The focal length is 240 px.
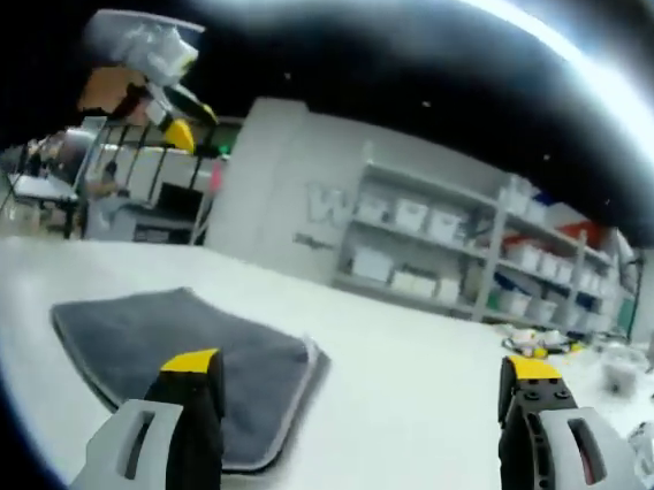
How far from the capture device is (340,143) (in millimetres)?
2881

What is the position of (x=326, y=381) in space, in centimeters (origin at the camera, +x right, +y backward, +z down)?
(-0.5, -31.8, 19.8)

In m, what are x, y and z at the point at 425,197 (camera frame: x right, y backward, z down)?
(1.142, -2.669, -0.566)

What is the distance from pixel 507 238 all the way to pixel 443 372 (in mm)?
3028

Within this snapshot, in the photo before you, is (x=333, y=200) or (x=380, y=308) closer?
(x=380, y=308)

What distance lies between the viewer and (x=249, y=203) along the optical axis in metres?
2.802

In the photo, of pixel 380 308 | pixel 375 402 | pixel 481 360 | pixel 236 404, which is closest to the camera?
pixel 236 404

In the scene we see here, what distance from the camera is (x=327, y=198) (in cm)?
285.1

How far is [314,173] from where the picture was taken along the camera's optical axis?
2879 millimetres

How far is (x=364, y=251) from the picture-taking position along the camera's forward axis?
2411 mm

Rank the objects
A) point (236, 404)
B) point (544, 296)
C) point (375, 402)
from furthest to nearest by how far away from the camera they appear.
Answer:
point (544, 296) > point (375, 402) > point (236, 404)

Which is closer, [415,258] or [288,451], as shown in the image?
[288,451]

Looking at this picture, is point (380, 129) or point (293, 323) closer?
point (293, 323)

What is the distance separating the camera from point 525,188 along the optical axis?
2055 mm

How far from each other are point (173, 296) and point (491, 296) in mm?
2964

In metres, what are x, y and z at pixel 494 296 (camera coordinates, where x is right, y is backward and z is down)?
(1.941, -2.339, 0.608)

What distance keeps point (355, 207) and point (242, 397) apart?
2.251 meters

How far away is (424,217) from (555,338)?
5.554 ft

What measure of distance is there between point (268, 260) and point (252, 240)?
0.983 ft

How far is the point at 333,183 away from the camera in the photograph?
9.368 ft

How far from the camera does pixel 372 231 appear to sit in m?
2.784

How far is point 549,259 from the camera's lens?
1963mm

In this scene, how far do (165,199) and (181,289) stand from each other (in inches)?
150.58
